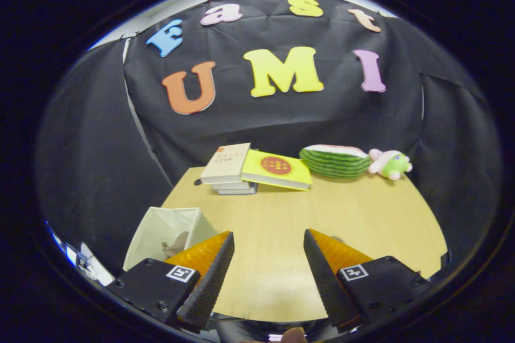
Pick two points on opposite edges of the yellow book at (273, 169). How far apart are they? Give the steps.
Real size ≈ 26.8 cm
Opposite edges: (243, 164), (310, 177)
Size in the image = sqrt((310 - 243)^2 + (177 - 164)^2) = 68 px
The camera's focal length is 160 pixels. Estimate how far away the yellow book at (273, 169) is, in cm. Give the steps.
Depth = focal length * real size / size in the image = 160 * 26.8 / 68 = 63.1 cm
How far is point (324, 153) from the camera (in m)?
0.574
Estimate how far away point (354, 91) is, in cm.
61.4
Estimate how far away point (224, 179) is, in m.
0.567
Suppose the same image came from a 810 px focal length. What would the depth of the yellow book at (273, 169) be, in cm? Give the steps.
Depth = focal length * real size / size in the image = 810 * 26.8 / 68 = 319.2 cm
